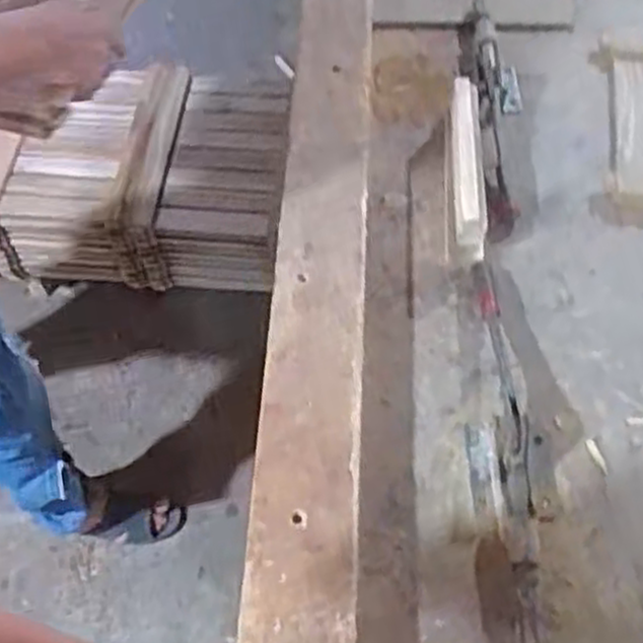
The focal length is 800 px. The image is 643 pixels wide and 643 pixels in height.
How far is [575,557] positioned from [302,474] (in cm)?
25.1

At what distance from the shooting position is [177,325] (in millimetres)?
1758

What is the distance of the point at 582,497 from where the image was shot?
751mm

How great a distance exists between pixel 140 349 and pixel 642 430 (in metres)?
1.249

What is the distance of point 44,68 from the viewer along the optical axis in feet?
2.529

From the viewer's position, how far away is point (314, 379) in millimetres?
757

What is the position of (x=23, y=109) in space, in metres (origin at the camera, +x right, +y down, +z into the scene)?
(-0.303, -0.217, 0.810)

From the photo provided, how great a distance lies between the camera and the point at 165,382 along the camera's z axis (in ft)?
5.504

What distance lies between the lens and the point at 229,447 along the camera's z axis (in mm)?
1552

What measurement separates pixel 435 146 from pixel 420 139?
0.070 ft

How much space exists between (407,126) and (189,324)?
0.858 m

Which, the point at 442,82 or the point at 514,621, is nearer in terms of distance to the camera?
the point at 514,621

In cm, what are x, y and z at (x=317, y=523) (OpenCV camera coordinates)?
(-0.3, 17.2, 68.1)

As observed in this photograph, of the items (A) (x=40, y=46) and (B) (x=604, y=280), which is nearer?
(A) (x=40, y=46)

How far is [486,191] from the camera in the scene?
3.037 ft

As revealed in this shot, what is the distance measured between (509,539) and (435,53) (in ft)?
2.205

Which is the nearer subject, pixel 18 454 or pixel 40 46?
pixel 40 46

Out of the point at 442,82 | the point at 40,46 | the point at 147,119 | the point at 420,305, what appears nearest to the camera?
the point at 40,46

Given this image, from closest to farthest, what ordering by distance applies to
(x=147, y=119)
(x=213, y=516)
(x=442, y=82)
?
(x=442, y=82) < (x=213, y=516) < (x=147, y=119)

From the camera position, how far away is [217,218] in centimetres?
153.2

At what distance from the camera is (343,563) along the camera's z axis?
66.1 centimetres

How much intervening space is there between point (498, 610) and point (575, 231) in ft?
1.457

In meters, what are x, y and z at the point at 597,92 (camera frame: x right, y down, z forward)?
(0.355, -0.294, 1.052)
